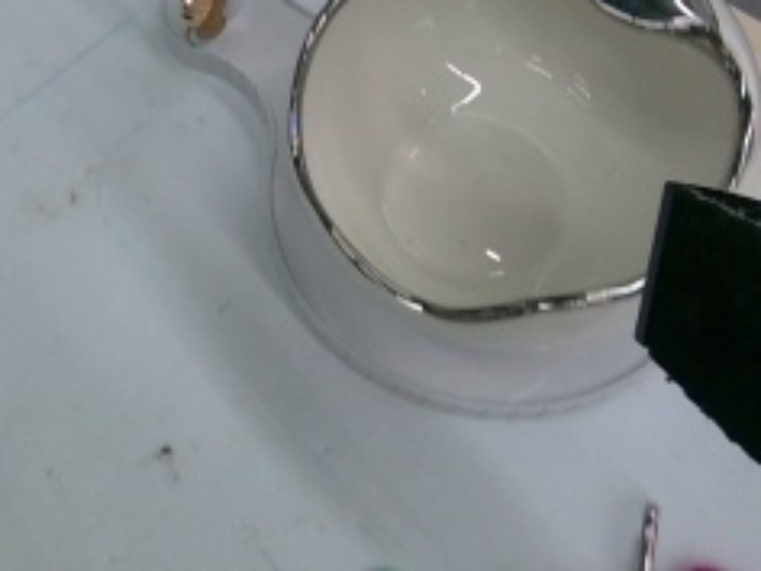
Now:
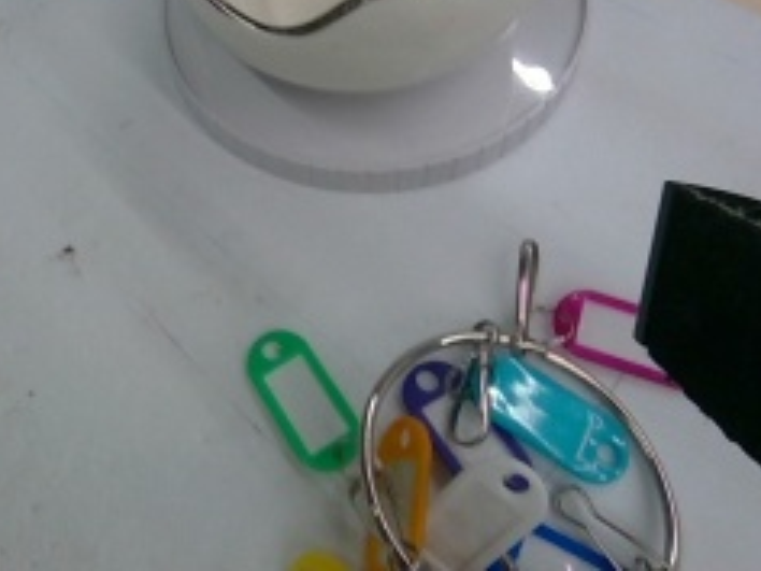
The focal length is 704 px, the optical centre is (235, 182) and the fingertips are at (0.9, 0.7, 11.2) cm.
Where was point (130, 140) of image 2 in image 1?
[229, 327]
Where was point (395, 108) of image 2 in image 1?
[520, 356]
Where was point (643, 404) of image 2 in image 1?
out of view
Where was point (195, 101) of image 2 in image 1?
[298, 297]
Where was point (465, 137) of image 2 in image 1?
[587, 379]
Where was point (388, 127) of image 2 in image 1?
[507, 364]
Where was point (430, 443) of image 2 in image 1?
out of view
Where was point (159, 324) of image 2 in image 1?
[261, 547]
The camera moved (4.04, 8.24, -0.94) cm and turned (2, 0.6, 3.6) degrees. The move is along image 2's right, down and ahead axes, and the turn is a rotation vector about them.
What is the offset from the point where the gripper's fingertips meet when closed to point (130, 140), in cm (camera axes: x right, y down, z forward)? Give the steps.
In image 1: (229, 327)
Lens distortion: small
With the camera's turn undone = (229, 327) rotated by (-2, -0.6, -3.6) degrees = (232, 353)
Parallax in y = 353 - 140 = 213 px
Pixels from centre = 353 - 182 = 171 px
Depth = (focal length * move down - pixels from centre * move ahead) / parallax = (704 * 8.24 - 171 * (-0.94)) / 213 = (5800.96 - (-160.74)) / 213 = 5961.7 / 213 = 28.0 cm
Right of the camera = (x - centre x) * depth / focal length = (130 - 235) * 28.0 / 704 = -4.2 cm
Down from the camera = (y - centre y) * depth / focal length = (140 - 182) * 28.0 / 704 = -1.7 cm
From the fingertips = (right, down, depth) - fingertips = (-4.2, -1.7, 28.0) - (0.9, 0.7, 11.2) = (-5.1, -2.4, 16.8) cm
Between the fingers? no
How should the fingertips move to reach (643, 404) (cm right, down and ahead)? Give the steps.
In image 1: out of view, so can't triangulate
Depth: about 20.9 cm
Right of the camera = (x - centre x) * depth / focal length = (643 - 235) * 20.9 / 704 = 12.1 cm
Down from the camera = (y - centre y) * depth / focal length = (404 - 182) * 20.9 / 704 = 6.6 cm
From the fingertips = (right, down, depth) - fingertips = (12.1, 6.6, 20.9) - (0.9, 0.7, 11.2) = (11.2, 5.9, 9.7) cm
Between the fingers? no
